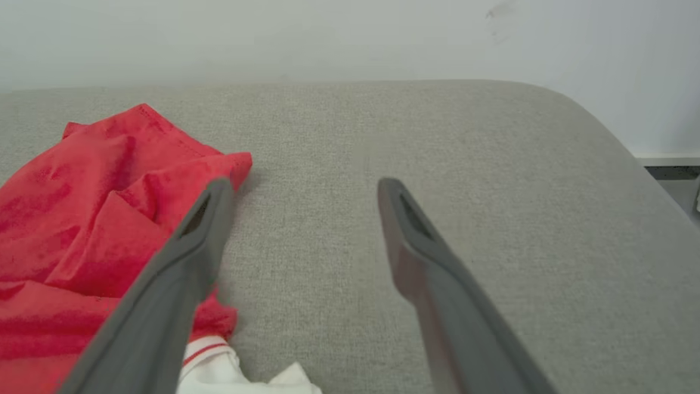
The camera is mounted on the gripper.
Operator: How far off is the surface at [446, 47] from the garment located at [7, 263] in centimeters? Don't use digits.
Robot: sixty-two centimetres
Operator: Where along the depth axis is the garment located at [7, 263], counting from the camera in centimeters? Don't use digits.
Robot: twenty-one centimetres
Operator: What's the camera's distance to the surface at [570, 195] in centimeters? Don't use digits.
Robot: thirty-two centimetres
Operator: Is it more than 36 centimetres from the camera to the surface at [324, 342]? Return a boolean.
Robot: false
Operator: Estimate the camera's range to the surface at [446, 47]. Report lengths in centimeters. Don't use digits.
Robot: sixty-one centimetres
